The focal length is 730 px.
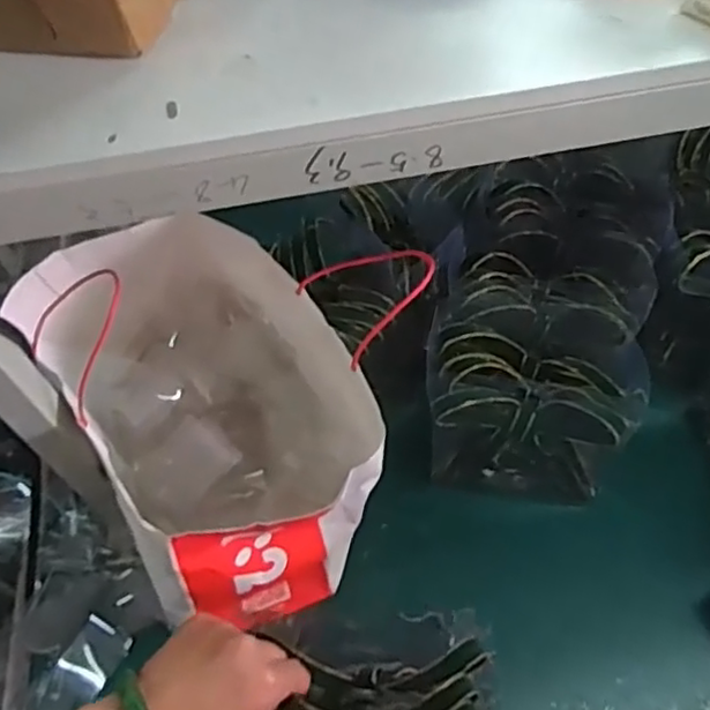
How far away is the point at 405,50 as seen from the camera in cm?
48.4

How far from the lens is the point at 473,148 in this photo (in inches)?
18.17

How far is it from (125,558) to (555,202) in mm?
599

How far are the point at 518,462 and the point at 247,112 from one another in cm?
49.9

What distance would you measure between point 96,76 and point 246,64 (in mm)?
94

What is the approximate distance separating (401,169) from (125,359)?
1.528ft

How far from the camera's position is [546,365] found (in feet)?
2.365

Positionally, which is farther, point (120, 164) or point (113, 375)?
point (113, 375)

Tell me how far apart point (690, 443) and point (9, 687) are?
29.25 inches

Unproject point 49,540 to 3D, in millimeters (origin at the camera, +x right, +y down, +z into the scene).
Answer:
(-304, 178, 771)

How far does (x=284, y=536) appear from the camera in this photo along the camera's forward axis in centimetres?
67.5

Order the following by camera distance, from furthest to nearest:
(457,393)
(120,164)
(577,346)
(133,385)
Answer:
(133,385), (577,346), (457,393), (120,164)

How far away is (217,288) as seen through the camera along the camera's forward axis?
828 millimetres

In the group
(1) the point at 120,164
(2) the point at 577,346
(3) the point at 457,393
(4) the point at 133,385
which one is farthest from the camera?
(4) the point at 133,385

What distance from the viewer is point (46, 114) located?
1.456 feet

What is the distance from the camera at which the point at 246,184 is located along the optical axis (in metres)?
0.457

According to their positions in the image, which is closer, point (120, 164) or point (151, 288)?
point (120, 164)

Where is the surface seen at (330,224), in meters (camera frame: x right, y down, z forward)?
(-0.026, -0.151, 0.804)

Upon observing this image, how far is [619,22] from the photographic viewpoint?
47.0cm

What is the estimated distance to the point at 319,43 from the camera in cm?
48.3

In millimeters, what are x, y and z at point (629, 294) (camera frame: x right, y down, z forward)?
(279, -65, 722)

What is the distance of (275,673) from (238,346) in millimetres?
425
